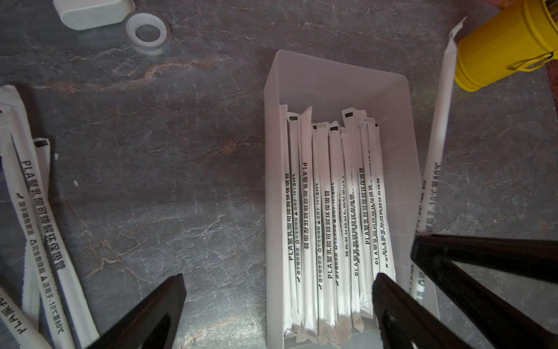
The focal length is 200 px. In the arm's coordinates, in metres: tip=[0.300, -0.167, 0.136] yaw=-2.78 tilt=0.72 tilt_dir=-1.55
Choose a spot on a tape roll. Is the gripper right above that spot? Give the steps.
Tape roll: at (138, 18)
Spot straight below the gripper: (243, 245)
Error right in the image ≈ -0.125 m
Error up in the image ≈ 0.231 m
Image right, in the arm's axes = (cos(yaw), sin(yaw)) = (cos(-2.78), sin(-2.78)) = (-0.935, -0.354)
Image up, in the arm's axes = (-sin(yaw), cos(yaw)) = (0.354, -0.935)
Move = error right × image right + error up × image up = -0.125 × (-0.935, -0.354) + 0.231 × (0.354, -0.935) = (0.199, -0.172) m
Target = tip + move = (0.300, -0.167) + (0.199, -0.172) = (0.499, -0.339) m
Distance to move = √(0.199² + (-0.172)²) = 0.263 m
Lined up (within 0.02 m)? 0.263 ≥ 0.02, so no
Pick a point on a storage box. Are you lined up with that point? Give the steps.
Storage box: at (307, 81)
Spot straight below the gripper: (243, 245)
Error right in the image ≈ 0.070 m
Error up in the image ≈ 0.186 m
Image right, in the arm's axes = (cos(yaw), sin(yaw)) = (cos(-2.78), sin(-2.78)) = (-0.935, -0.354)
Image up, in the arm's axes = (-sin(yaw), cos(yaw)) = (0.354, -0.935)
Move = error right × image right + error up × image up = 0.070 × (-0.935, -0.354) + 0.186 × (0.354, -0.935) = (0.000, -0.199) m
Target = tip + move = (0.300, -0.167) + (0.000, -0.199) = (0.300, -0.366) m
Distance to move = √(0.000² + (-0.199)²) = 0.199 m
Lined up (within 0.02 m)? 0.199 ≥ 0.02, so no
